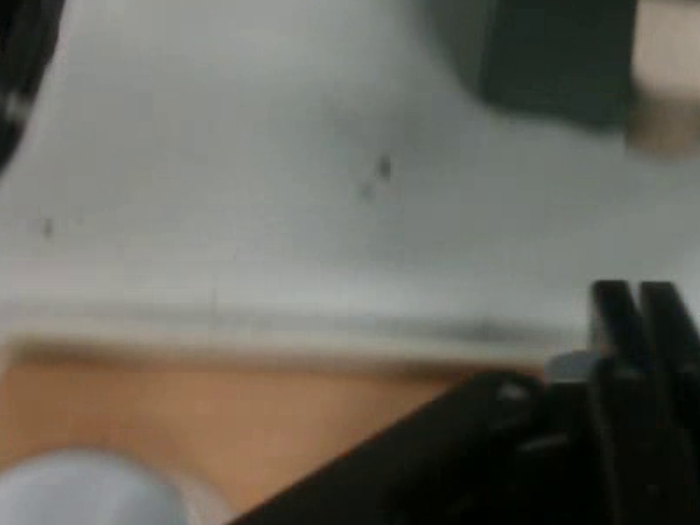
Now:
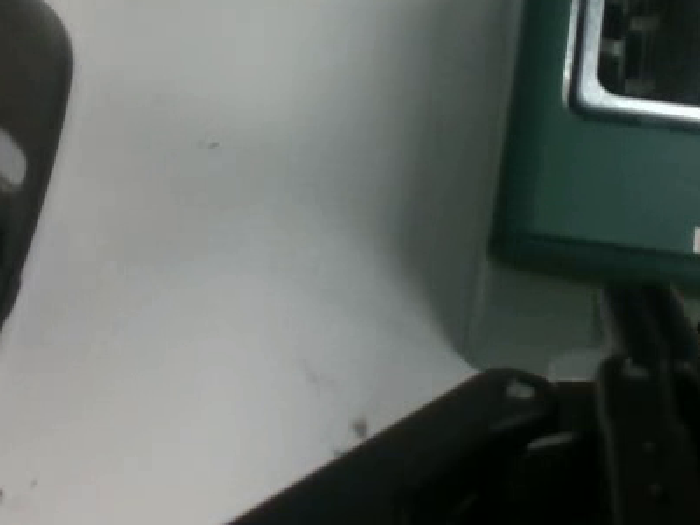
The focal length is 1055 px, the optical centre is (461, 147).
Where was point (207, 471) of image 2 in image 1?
[243, 201]
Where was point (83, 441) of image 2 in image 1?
[126, 176]
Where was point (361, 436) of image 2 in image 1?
[385, 171]
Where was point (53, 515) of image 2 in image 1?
[102, 240]
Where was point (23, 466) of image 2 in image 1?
[71, 198]
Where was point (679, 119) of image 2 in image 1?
out of view
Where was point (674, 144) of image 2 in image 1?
out of view
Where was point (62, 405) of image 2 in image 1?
[104, 144]
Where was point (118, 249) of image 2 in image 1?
[148, 3]
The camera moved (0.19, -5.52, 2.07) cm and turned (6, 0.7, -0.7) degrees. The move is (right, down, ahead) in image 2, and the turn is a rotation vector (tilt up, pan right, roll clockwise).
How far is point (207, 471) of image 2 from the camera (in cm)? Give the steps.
Match in image 1: (243, 201)
Lens distortion: small
Without the rotation = (243, 201) rotated by (-6, -0.7, 0.7) degrees = (226, 310)
Parallax in y = 310 - 471 = -161 px
Pixels from centre = 310 - 147 = 163 px
Depth = (focal length * move down - pixels from centre * move ahead) / parallax = (1055 * (-5.52) - 163 * 2.07) / (-161) = (-5823.6 - 337.41) / (-161) = -6161.01 / (-161) = 38.3 cm
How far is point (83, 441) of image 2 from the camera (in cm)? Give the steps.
Match in image 1: (126, 176)
Lens distortion: small
Without the rotation = (126, 176) rotated by (-6, -0.7, 0.7) degrees = (108, 283)
Parallax in y = 283 - 441 = -158 px
Pixels from centre = 283 - 147 = 136 px
Depth = (focal length * move down - pixels from centre * move ahead) / parallax = (1055 * (-5.52) - 136 * 2.07) / (-158) = (-5823.6 - 281.52) / (-158) = -6105.12 / (-158) = 38.6 cm
